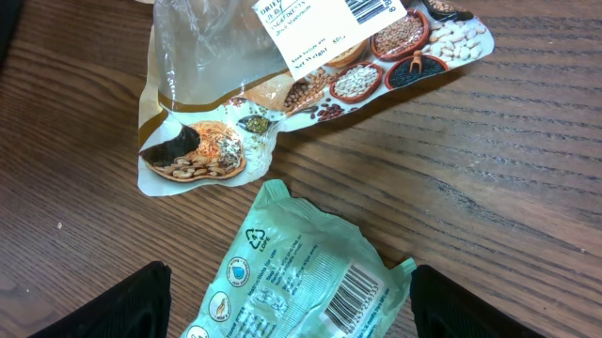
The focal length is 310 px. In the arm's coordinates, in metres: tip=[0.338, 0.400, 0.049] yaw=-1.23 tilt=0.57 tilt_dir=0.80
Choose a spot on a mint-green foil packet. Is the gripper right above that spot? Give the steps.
Mint-green foil packet: pixel (296, 268)
Going straight down, the gripper lands at: (320, 257)
Offset right in the picture ~ -0.010 m
Offset up in the picture ~ -0.004 m
Picture right, in the arm's axes = (cos(yaw), sin(yaw)) = (cos(-1.23), sin(-1.23)) = (0.334, -0.942)
Picture up, in the arm's axes = (-sin(yaw), cos(yaw)) = (0.942, 0.334)
Move = offset right * picture right + offset up * picture up = -0.010 * (0.334, -0.942) + (-0.004) * (0.942, 0.334) = (-0.007, 0.008) m
Target = tip + move = (0.338, 0.400) + (-0.007, 0.008) = (0.331, 0.408) m
Length of the move = sqrt((-0.007)**2 + 0.008**2) = 0.011 m
Lined up (within 0.02 m)? 0.011 < 0.02, so yes
